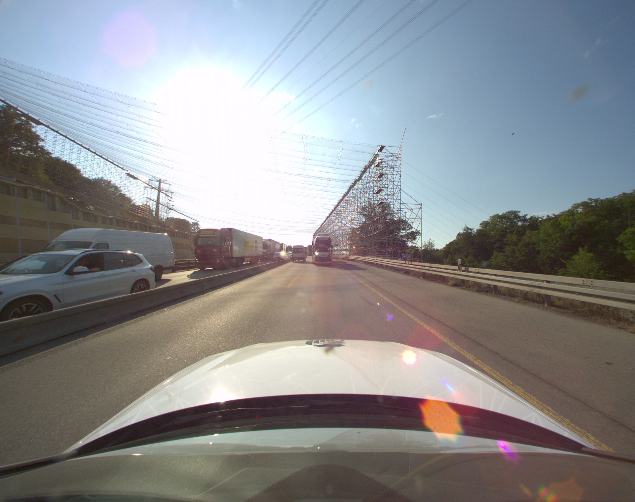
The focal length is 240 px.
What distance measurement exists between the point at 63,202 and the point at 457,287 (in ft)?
245

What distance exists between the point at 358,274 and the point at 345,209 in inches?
1699

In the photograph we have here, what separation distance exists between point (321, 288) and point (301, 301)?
304cm

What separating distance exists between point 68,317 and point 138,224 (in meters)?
89.1

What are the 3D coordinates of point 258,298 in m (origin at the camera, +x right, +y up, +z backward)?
(-2.22, -1.66, -8.25)

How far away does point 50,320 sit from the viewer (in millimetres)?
4303

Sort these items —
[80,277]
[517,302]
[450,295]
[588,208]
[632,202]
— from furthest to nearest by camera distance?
1. [588,208]
2. [632,202]
3. [450,295]
4. [517,302]
5. [80,277]

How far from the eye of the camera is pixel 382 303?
7.12 m

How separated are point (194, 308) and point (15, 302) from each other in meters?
3.18

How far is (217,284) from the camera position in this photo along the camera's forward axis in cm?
1104

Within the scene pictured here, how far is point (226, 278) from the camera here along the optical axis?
40.8ft

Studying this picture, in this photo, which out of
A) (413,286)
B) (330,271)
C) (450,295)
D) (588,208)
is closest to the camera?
(450,295)

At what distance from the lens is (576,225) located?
2731 inches

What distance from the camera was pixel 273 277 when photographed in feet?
49.4

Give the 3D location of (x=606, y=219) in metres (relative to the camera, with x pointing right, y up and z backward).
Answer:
(85.69, 8.95, -71.60)

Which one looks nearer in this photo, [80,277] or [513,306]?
[80,277]

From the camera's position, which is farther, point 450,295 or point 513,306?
point 450,295

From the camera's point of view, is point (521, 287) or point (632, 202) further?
point (632, 202)

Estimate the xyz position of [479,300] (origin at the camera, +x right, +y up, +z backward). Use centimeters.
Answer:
(498, -158, -753)

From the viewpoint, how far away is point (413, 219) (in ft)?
117

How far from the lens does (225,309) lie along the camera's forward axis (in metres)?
6.62

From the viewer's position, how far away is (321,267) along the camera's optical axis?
25.2m

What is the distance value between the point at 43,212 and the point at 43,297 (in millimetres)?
64734
